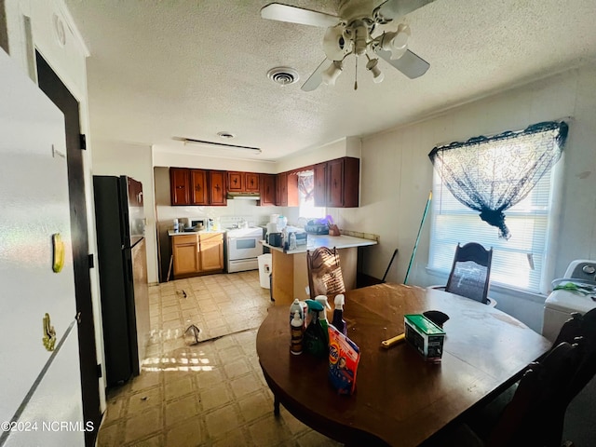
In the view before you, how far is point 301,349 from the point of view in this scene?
113 cm

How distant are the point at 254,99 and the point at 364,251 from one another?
264cm

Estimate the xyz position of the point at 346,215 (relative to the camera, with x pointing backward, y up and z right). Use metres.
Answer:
(-4.00, 0.13, 0.83)

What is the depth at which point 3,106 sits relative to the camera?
0.49 metres

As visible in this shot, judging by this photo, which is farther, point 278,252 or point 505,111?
point 278,252

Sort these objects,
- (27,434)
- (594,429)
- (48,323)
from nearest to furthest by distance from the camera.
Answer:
(27,434) < (48,323) < (594,429)

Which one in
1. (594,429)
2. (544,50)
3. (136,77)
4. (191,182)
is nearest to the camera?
(594,429)

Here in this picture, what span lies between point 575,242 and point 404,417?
2.14m

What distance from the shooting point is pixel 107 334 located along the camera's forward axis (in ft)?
5.88

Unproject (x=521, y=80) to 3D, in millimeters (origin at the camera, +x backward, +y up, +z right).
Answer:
(-1977, 1195, 1864)

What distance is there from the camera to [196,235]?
451 centimetres

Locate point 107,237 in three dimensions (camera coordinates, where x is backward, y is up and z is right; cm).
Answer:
(-172, -10, -139)

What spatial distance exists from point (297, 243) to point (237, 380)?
1.52 meters

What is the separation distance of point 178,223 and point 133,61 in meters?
3.38

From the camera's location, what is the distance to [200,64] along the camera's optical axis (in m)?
1.74

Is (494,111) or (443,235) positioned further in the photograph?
(443,235)

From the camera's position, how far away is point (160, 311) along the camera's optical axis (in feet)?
10.4

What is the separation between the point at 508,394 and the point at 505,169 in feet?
6.03

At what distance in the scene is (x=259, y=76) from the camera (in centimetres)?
191

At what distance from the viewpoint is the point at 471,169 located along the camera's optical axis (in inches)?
93.8

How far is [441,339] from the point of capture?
3.56 ft

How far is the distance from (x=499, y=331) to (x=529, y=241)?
1263mm
